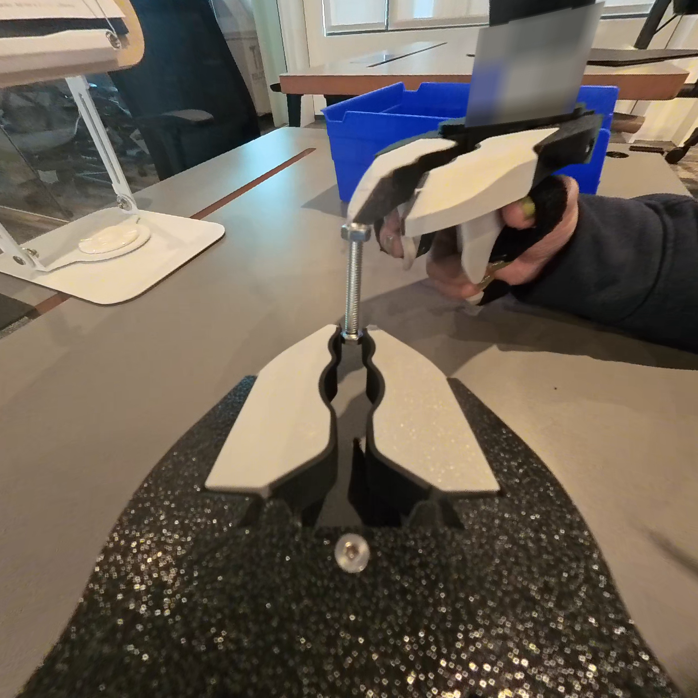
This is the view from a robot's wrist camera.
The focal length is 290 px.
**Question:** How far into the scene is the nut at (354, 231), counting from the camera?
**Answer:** 10.8 centimetres

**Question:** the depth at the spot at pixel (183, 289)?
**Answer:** 28.9 centimetres

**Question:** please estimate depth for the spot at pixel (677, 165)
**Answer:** 228.0 centimetres

